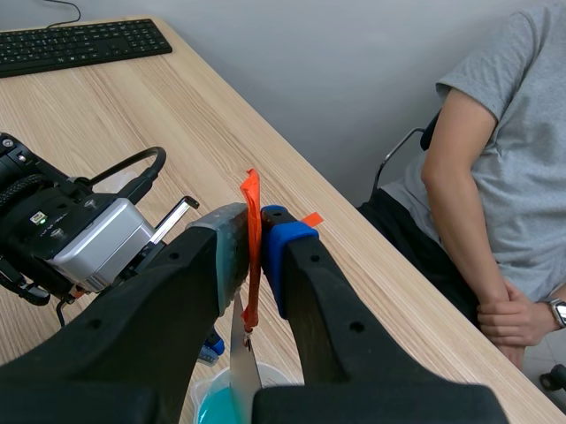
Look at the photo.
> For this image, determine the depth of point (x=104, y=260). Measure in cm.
17.9 cm
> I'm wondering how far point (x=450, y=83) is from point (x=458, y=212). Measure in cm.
26.7 cm
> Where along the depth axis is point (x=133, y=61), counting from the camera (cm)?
68.5 cm
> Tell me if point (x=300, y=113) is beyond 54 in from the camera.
nope
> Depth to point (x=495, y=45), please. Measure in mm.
655 mm
